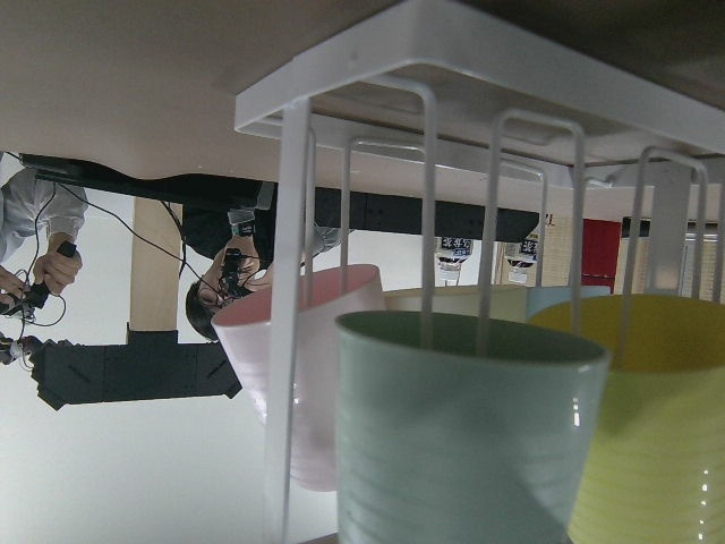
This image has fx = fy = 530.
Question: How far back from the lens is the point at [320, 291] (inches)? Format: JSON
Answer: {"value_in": 9.3}

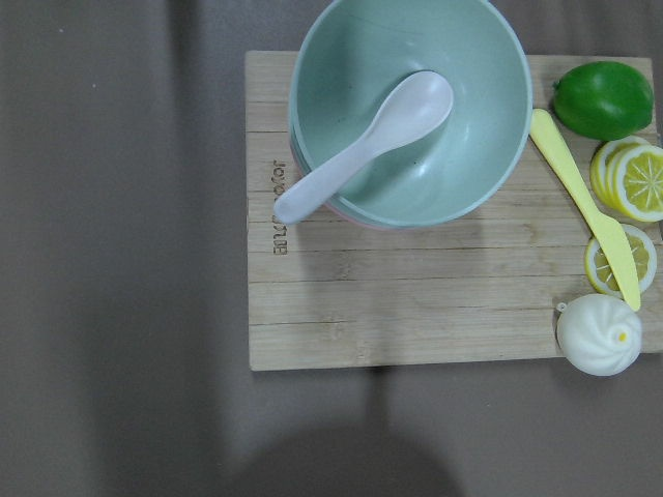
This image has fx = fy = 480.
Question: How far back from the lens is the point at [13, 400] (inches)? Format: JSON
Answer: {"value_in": 13.5}

